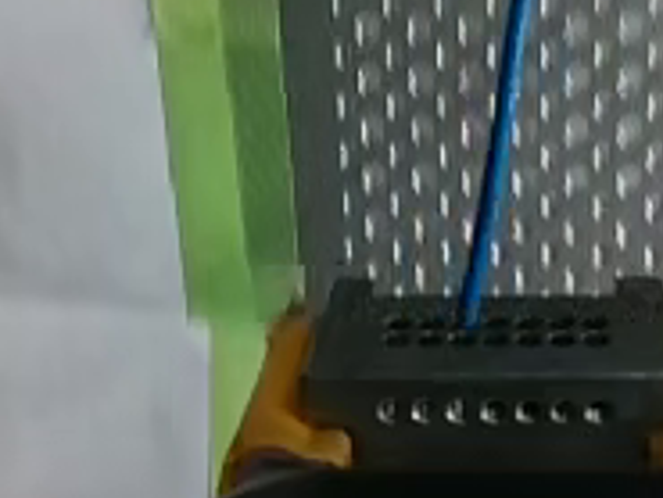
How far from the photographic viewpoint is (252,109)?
43.3cm

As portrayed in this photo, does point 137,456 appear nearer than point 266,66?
No

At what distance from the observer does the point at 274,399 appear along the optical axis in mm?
127

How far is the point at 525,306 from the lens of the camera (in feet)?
0.423

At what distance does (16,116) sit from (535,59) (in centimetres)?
21.6

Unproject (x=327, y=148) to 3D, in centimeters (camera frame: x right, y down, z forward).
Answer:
(-0.1, -4.0, 42.9)

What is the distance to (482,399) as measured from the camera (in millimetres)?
118

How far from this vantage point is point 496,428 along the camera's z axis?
0.119m

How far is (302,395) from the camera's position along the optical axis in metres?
0.124

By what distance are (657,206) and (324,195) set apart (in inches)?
5.18

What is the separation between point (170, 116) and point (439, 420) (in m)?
0.340

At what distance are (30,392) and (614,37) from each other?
300 millimetres

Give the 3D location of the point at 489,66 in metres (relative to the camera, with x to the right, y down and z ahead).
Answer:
(0.059, -0.069, 0.402)

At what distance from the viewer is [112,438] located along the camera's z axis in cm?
50.0

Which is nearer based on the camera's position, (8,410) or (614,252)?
(614,252)

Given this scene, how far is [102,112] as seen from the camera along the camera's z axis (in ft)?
1.484
